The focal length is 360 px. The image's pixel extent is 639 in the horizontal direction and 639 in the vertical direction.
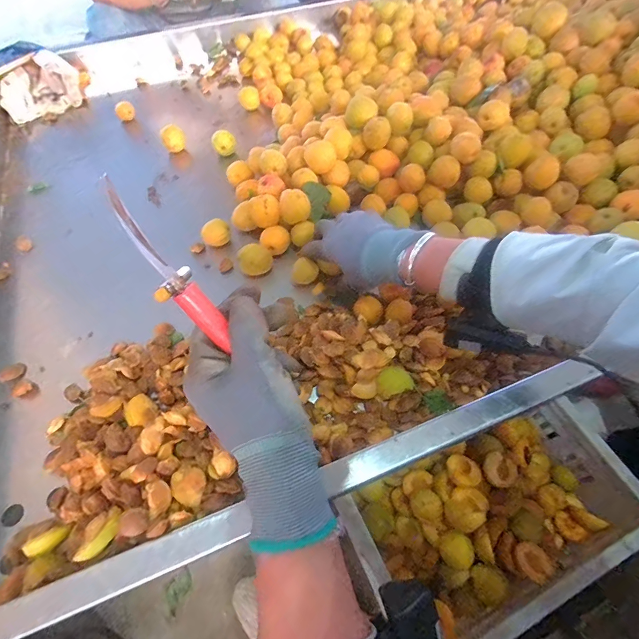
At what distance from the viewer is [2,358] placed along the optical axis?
1.455 ft

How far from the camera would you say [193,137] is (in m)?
0.703

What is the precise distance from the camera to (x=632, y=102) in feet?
1.681

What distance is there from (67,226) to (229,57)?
55.3 centimetres

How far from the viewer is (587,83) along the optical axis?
1.857ft

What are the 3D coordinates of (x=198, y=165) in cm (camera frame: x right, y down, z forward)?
(-21.6, -27.5, 65.0)

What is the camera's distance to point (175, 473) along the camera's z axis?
0.334m

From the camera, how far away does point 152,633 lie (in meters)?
0.598

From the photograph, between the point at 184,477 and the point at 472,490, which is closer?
the point at 184,477

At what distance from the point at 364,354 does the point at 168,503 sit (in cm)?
22.9

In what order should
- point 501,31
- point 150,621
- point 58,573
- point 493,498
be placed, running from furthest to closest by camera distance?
1. point 501,31
2. point 150,621
3. point 493,498
4. point 58,573

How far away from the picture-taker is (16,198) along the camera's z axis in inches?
23.48

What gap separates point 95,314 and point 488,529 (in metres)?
0.604

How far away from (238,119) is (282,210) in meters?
0.371

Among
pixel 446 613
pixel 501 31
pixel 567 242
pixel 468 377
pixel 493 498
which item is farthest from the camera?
pixel 501 31

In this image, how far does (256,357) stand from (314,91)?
67.1 cm

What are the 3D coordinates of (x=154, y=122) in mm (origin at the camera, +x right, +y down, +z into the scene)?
(-328, -391, 724)

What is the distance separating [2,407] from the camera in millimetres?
405

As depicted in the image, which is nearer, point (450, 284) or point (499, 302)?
point (499, 302)

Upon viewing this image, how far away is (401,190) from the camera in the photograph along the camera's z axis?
1.815ft

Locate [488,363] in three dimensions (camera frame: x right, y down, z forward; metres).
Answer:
(0.188, 0.049, 0.407)

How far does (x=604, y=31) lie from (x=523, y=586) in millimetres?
831

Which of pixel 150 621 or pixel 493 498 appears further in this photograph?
pixel 150 621
